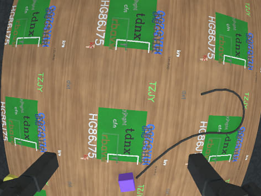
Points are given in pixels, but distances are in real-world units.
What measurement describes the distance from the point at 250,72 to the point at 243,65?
0.032 meters

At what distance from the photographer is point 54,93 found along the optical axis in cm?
38.5

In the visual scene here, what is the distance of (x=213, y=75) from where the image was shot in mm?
388

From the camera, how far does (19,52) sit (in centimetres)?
37.0

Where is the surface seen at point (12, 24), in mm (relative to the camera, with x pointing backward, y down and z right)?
(-359, -203, -336)

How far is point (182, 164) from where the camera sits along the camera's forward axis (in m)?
0.414

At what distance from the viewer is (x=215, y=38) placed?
0.377 m

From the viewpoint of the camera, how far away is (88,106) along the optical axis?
39.0cm

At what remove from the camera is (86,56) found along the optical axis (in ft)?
1.235

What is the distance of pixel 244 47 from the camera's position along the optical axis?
15.00 inches

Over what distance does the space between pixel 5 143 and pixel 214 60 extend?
2.111 feet

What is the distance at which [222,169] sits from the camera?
1.381 feet

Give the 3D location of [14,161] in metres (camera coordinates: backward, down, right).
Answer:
(-0.404, 0.197, -0.357)

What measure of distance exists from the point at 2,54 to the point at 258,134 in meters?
2.219

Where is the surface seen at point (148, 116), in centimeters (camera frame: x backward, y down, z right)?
(-39.6, 4.5, 4.4)
